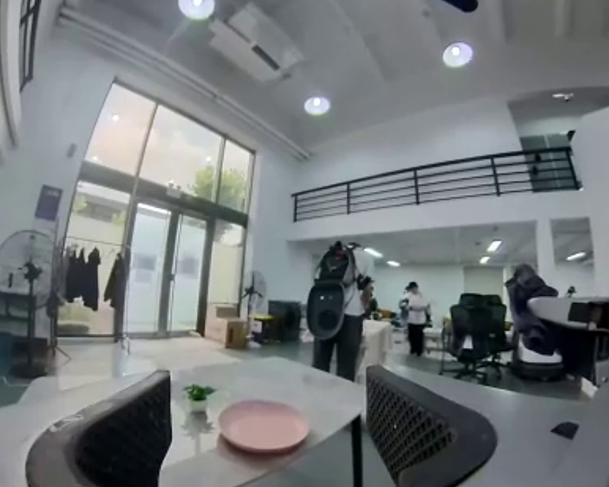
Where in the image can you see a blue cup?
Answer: I can't spot any blue cup.
I'd like the distance from the camera to the spot at pixel (100,352).
Answer: The camera is 2.36 metres from the spot at pixel (100,352).
Work out whether the spot at pixel (398,144) or the plate is the more distant one.
Answer: The spot at pixel (398,144).
